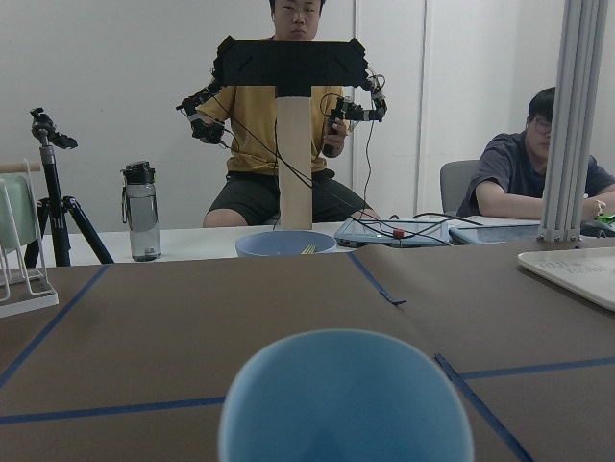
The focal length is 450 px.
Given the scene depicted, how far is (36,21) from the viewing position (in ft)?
7.22

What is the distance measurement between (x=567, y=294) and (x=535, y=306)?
0.241 ft

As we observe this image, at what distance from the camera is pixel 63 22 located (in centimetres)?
222.5

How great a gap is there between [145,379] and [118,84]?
230.1 centimetres

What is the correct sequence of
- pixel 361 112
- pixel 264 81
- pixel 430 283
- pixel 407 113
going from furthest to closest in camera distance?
pixel 407 113
pixel 361 112
pixel 264 81
pixel 430 283

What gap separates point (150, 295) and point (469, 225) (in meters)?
1.00

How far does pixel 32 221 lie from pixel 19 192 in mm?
42

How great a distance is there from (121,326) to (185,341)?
0.09 m

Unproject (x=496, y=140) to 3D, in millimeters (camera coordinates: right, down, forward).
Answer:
(717, -356, 1702)

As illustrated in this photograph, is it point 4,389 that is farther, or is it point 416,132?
point 416,132

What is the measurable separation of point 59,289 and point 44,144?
13.32 inches

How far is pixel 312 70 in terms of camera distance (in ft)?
4.17

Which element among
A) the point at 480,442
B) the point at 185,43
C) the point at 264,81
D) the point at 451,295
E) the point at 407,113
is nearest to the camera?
the point at 480,442

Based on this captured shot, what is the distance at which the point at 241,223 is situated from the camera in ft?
4.84

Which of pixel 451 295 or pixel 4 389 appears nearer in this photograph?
pixel 4 389

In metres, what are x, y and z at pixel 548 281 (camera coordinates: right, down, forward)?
(0.337, 0.067, 0.627)

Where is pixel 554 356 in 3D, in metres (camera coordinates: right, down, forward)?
(0.239, 0.119, 0.432)

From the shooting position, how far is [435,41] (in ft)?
8.55

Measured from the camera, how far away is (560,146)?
774 millimetres

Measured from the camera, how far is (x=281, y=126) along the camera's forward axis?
1.30 metres

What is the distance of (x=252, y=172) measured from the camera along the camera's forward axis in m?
1.74

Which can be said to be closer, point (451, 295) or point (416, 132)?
point (451, 295)

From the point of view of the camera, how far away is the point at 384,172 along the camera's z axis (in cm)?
273.3
